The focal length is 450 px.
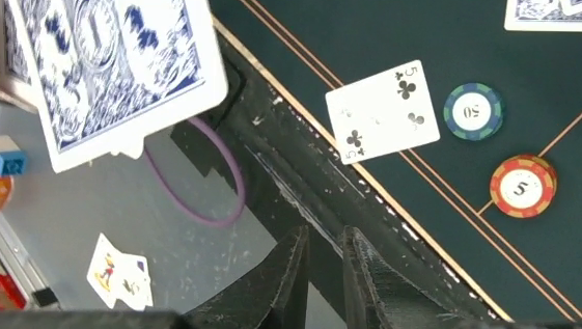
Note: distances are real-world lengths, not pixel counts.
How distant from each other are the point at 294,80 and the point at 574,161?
0.767 ft

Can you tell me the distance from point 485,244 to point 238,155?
0.245 metres

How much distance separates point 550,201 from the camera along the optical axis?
0.918 ft

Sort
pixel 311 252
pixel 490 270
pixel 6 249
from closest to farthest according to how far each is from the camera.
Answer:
pixel 490 270 → pixel 311 252 → pixel 6 249

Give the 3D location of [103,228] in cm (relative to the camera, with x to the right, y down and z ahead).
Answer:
(-24.4, 8.5, 60.4)

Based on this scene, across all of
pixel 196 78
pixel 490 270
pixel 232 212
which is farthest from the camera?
pixel 232 212

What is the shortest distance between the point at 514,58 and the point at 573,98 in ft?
0.153

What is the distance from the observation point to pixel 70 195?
2.099 feet

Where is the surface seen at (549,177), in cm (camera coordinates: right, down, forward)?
(16.7, 0.9, 27.8)

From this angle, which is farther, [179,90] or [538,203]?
[538,203]

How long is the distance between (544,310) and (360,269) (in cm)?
27.7

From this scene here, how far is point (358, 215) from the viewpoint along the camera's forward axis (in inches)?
15.17

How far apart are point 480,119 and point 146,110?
25.6cm

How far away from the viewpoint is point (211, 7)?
453 millimetres

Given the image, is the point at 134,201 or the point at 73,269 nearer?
the point at 134,201

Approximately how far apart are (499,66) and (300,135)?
0.582 ft

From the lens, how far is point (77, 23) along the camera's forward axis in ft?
0.429

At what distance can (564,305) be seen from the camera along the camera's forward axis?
0.298m

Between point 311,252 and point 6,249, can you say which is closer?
point 311,252

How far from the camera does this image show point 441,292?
1.150 feet

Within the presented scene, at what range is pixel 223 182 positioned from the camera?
46.8cm

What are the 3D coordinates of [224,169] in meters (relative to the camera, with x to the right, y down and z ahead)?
(-0.067, 0.006, 0.466)

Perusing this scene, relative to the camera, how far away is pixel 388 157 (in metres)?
0.363
